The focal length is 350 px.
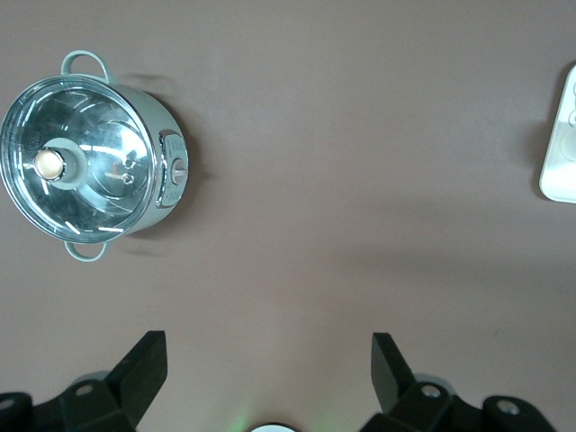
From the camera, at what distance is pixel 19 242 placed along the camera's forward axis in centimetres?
68.5

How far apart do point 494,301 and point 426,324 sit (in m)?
0.125

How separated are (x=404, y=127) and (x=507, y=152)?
172 millimetres

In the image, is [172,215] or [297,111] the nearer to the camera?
[297,111]

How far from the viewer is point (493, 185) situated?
580 millimetres

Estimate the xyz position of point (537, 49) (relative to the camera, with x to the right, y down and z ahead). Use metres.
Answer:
(0.382, -0.264, 0.535)

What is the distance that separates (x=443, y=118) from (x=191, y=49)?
0.435 m

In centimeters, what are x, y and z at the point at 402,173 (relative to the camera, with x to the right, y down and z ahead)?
(19.0, -7.9, 59.1)

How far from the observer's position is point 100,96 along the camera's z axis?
0.506 metres

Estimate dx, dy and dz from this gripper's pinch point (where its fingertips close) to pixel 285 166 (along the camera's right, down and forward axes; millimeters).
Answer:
(1, -156, 443)

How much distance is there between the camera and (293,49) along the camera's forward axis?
56.9 cm

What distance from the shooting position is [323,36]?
1.842 feet

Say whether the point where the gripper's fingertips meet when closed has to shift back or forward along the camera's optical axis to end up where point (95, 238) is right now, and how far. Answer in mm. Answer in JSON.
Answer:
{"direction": "forward", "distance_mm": 363}

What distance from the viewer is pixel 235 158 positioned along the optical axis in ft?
2.013

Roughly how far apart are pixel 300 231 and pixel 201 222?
183 mm

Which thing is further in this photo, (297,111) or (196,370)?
(196,370)

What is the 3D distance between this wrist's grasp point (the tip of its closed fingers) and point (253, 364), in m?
0.572

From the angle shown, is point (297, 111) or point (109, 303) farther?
point (109, 303)

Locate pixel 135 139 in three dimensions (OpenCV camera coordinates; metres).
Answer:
(-0.257, -0.134, 0.574)

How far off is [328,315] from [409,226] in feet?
0.724

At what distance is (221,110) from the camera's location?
23.60 inches

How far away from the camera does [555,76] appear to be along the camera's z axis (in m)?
0.540

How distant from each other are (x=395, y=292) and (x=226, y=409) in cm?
42.2

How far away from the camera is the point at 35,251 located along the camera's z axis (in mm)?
686

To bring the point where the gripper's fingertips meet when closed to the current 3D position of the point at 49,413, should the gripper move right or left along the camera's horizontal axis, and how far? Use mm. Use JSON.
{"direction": "left", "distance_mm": 62}
